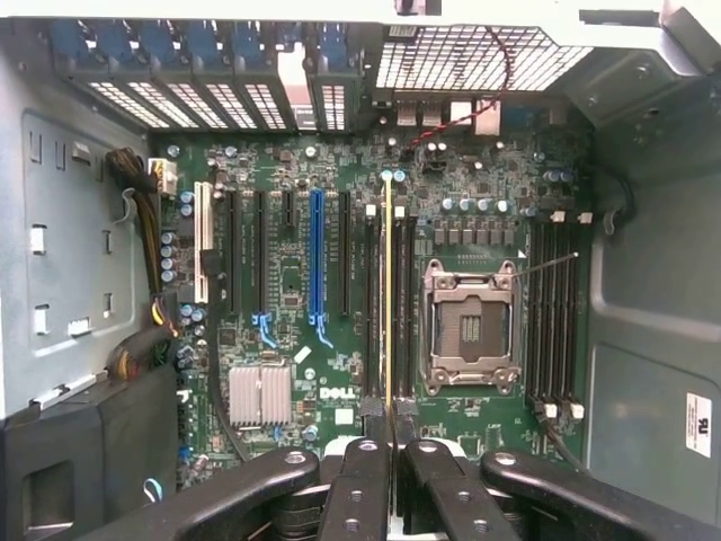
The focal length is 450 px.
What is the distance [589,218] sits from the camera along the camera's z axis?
0.316 m

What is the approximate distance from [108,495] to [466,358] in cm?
24.1

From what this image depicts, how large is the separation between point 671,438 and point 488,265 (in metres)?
0.154

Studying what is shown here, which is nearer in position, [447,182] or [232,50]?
[232,50]

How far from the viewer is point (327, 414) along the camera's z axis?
0.336 meters

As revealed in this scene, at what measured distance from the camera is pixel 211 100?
0.831 feet

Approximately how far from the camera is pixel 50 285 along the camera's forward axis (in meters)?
0.215

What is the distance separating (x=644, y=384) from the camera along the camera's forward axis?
0.276 m

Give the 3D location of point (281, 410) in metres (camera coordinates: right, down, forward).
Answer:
(-0.058, 0.100, 0.328)

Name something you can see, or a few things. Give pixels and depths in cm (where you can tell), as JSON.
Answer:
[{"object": "ram", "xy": [388, 293]}, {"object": "empty processor socket", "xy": [471, 328], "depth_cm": 33.3}]

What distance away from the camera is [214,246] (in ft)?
1.071

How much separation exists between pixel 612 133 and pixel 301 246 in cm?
23.4

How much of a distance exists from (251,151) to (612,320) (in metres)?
0.286

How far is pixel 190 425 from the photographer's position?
1.094ft

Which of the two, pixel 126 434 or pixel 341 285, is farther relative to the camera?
pixel 341 285

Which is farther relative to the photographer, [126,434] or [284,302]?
[284,302]

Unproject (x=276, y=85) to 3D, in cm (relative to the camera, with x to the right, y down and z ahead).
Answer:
(-4.3, -10.0, 23.1)

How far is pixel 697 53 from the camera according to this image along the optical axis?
7.59 inches
